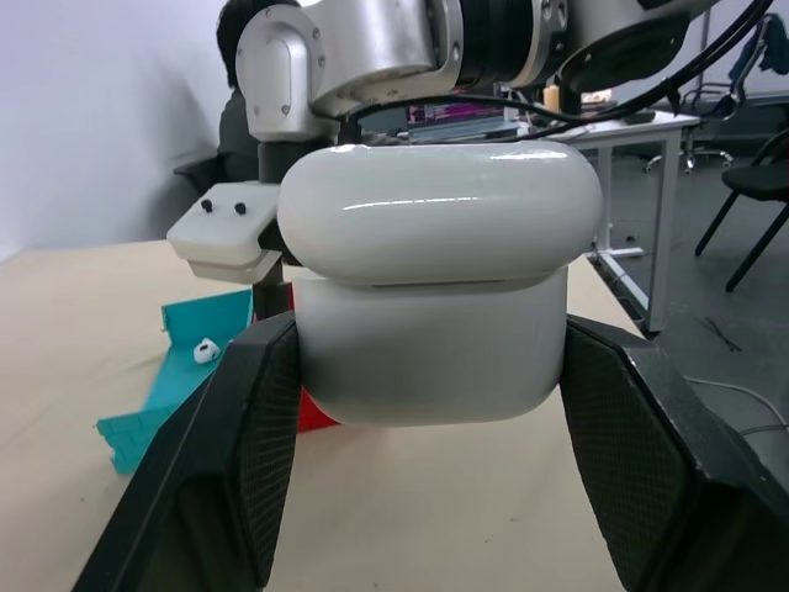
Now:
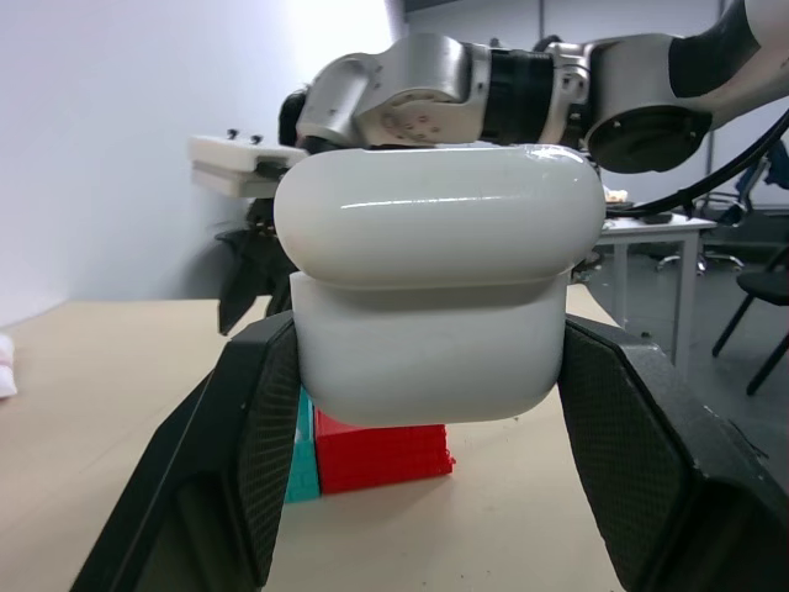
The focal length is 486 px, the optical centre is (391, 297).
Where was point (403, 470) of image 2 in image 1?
hidden
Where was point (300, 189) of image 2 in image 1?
on the gripper
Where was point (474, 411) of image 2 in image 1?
on the gripper
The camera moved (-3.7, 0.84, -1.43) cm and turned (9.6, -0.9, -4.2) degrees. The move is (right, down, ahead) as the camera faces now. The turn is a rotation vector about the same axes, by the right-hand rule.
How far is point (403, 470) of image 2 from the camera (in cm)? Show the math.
In image 1: hidden, so can't triangulate
Depth ≈ 29.9 cm
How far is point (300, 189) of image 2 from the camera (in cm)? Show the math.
In image 1: it moves with the camera, so can't triangulate
Depth ≈ 7.8 cm
